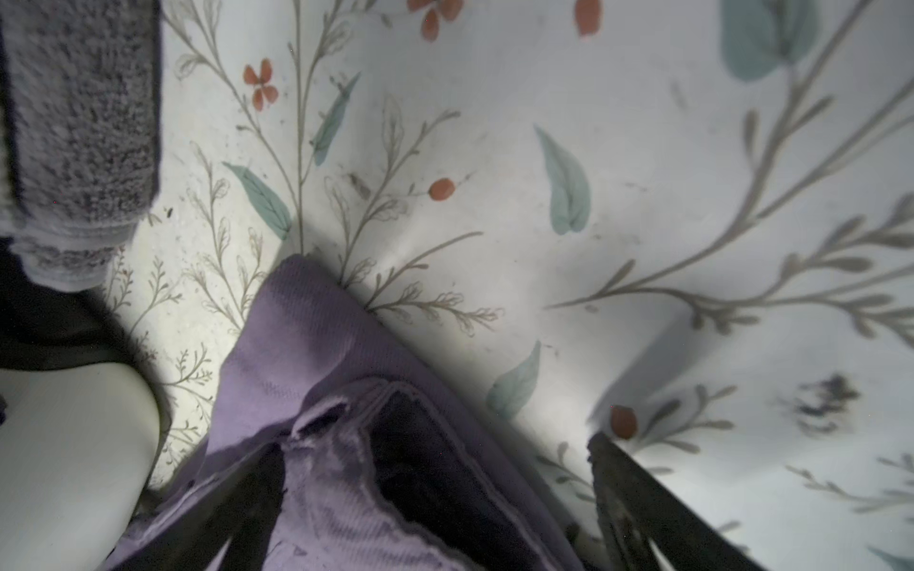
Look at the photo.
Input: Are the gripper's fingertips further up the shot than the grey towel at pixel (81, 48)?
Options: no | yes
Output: no
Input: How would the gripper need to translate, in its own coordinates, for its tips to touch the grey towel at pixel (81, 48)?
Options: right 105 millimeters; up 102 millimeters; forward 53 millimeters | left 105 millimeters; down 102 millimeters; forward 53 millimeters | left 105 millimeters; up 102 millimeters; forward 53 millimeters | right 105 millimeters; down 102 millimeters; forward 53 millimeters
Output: left 105 millimeters; up 102 millimeters; forward 53 millimeters
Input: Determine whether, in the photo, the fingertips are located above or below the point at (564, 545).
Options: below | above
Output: above
